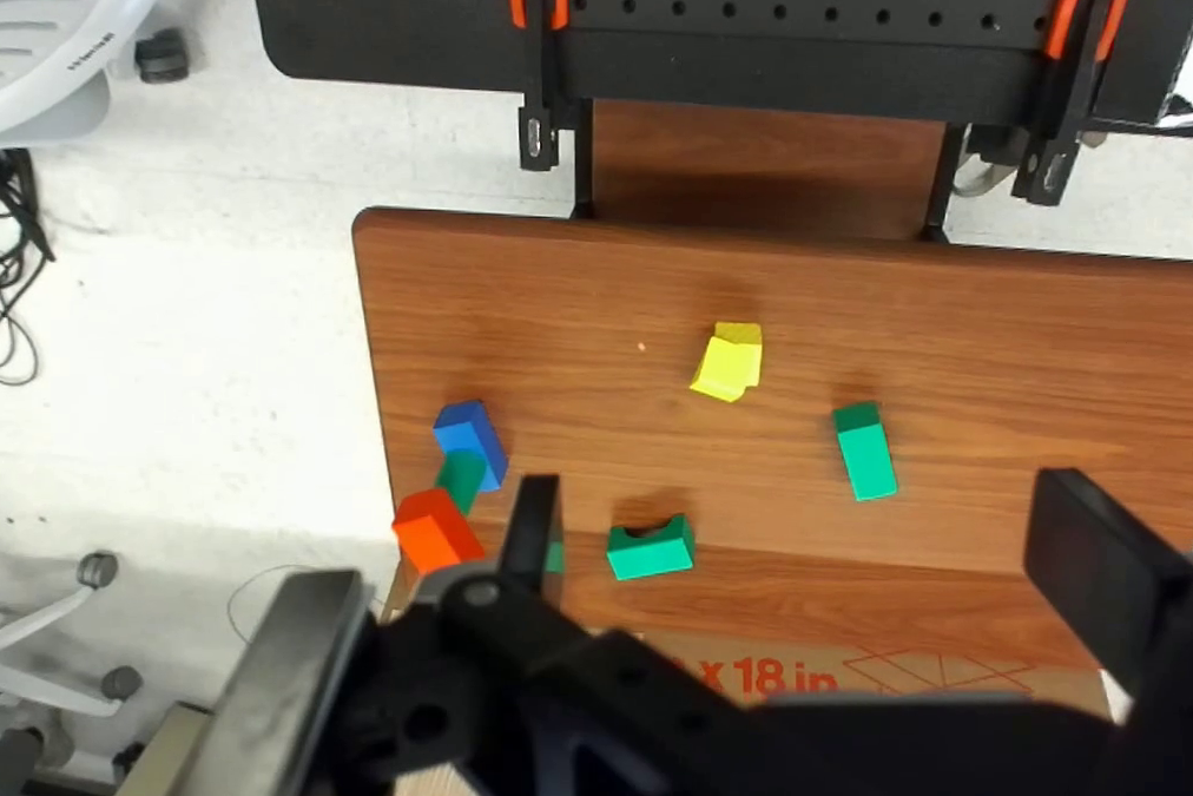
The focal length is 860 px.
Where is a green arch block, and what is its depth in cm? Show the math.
Position in the image: (652, 548)
Opposite edges: (606, 557), (695, 539)
Apparent size = √((695 − 606)² + (557 − 539)²) = 91 px
Real size ≈ 6.8 cm
Distance from the camera = focal length × real size / apparent size = 860 × 6.8 / 91 = 64.3 cm
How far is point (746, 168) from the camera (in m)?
1.18
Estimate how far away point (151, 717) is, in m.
2.07
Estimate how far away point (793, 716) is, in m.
0.10
